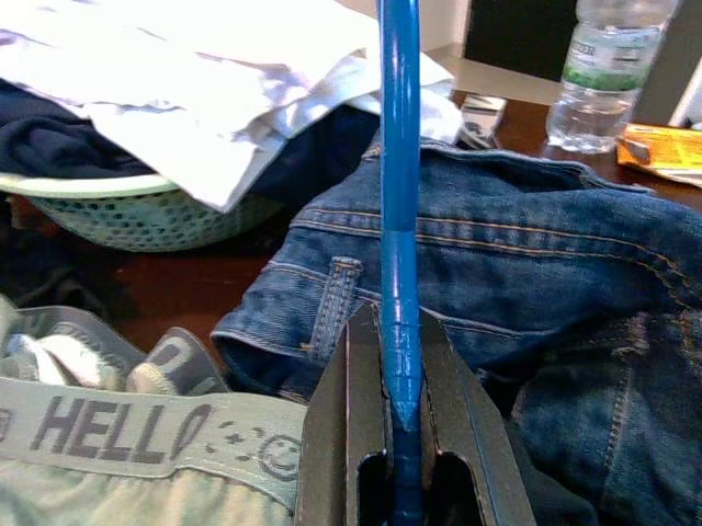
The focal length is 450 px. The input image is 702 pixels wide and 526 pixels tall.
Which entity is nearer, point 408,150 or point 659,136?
point 408,150

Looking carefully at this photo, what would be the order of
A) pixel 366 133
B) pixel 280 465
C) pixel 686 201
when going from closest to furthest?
pixel 280 465 → pixel 366 133 → pixel 686 201

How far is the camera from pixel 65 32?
0.881 feet

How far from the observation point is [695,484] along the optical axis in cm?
14.8

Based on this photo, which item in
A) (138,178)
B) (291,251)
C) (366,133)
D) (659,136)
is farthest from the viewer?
(659,136)

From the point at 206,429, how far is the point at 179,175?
0.160 m

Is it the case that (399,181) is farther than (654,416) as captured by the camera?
No

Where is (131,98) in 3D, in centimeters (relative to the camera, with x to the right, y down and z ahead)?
(-13.1, -9.4, 26.1)

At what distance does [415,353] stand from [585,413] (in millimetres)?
135

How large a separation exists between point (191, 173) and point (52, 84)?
10.9 cm

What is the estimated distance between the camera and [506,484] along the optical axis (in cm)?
6.1

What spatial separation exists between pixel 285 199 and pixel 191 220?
0.070 metres

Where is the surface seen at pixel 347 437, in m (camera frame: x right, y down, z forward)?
(-0.001, 0.027, 0.066)

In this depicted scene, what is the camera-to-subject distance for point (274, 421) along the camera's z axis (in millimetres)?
140

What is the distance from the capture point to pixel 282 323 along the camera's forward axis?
191mm

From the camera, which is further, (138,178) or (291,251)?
(138,178)

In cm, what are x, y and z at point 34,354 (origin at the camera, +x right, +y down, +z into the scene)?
(-16.0, 5.0, 22.1)

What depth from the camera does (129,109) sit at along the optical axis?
0.264 m

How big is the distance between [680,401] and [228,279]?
0.268 metres

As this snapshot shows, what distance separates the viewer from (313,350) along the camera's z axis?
0.609 feet

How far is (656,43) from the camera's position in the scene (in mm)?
406

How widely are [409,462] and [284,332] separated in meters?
0.125

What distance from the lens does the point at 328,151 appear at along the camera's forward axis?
0.289 metres
